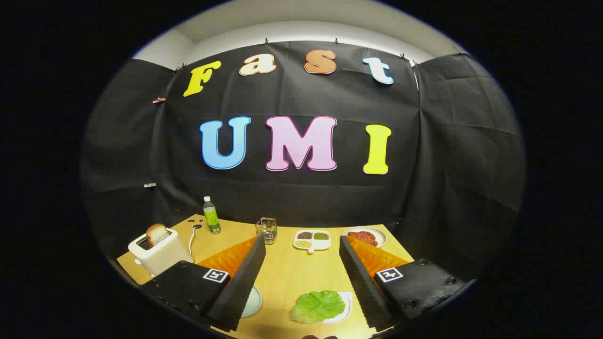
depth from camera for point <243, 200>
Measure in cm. 79.3 centimetres, roughly.
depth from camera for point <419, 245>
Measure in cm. 70.8 centimetres, roughly.
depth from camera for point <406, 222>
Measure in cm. 81.4 centimetres, roughly.
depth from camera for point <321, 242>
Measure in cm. 57.6 centimetres, roughly.
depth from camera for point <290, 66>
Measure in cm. 66.7 centimetres, roughly.
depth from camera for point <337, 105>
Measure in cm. 71.4 centimetres, roughly.
